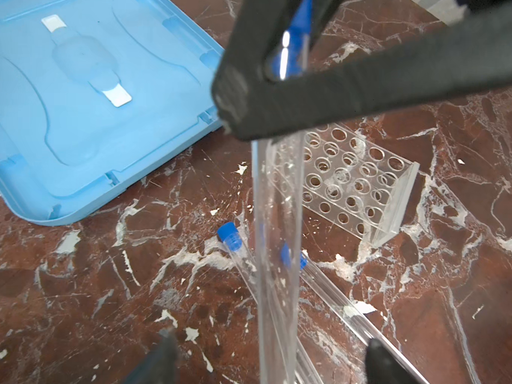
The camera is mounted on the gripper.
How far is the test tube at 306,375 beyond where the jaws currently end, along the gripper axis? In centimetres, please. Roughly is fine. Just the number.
5
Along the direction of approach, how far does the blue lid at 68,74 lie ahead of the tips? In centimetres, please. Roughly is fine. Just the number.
24
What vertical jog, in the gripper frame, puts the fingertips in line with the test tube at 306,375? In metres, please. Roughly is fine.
down 0.10
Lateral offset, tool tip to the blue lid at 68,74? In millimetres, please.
left 212
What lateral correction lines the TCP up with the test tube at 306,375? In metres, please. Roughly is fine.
right 0.03
